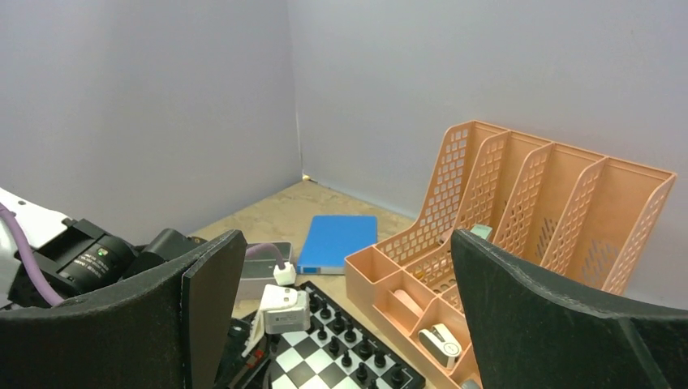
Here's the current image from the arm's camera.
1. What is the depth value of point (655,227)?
The camera sees point (655,227) at a depth of 57.2 cm.
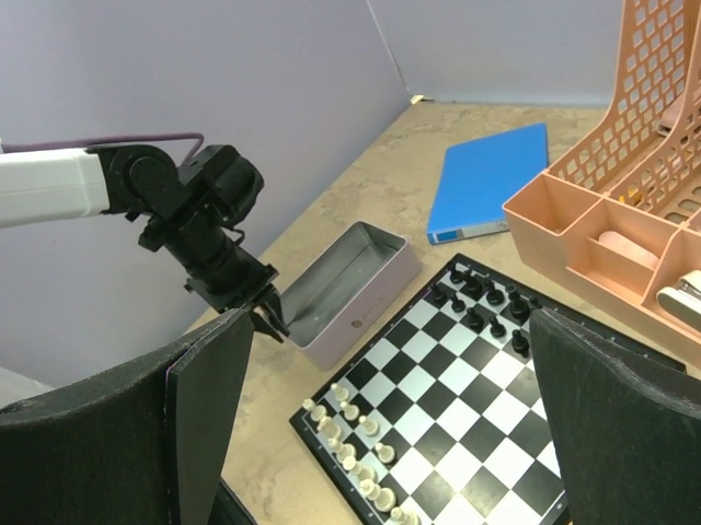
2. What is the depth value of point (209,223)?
The camera sees point (209,223) at a depth of 49.9 cm.
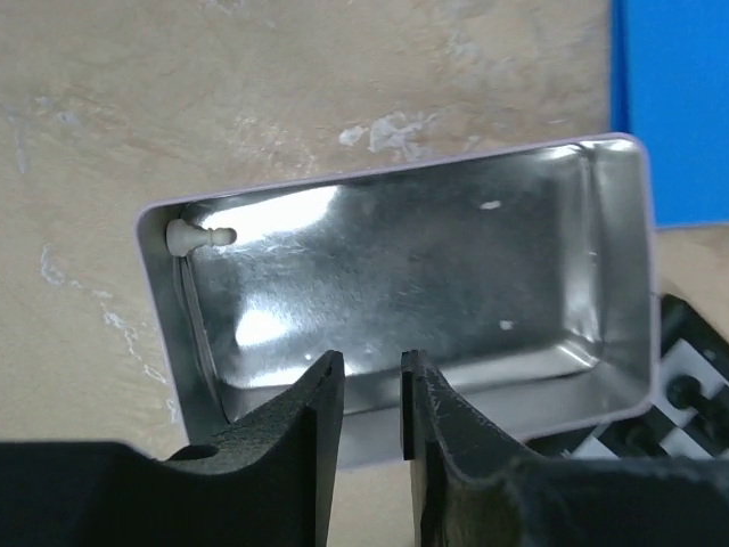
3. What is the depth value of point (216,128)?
The camera sees point (216,128) at a depth of 21.9 cm.
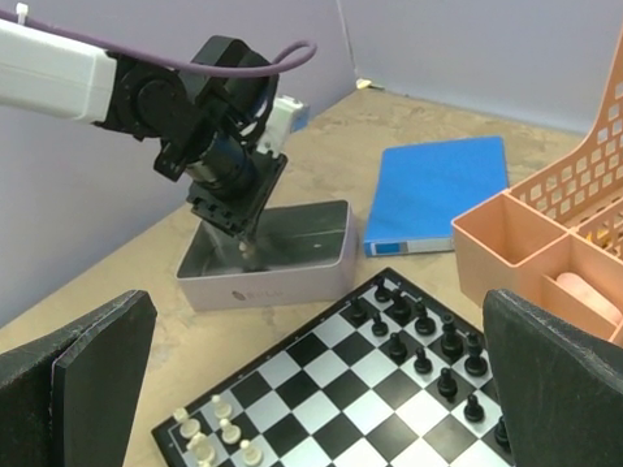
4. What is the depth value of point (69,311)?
The camera sees point (69,311) at a depth of 70.7 cm.
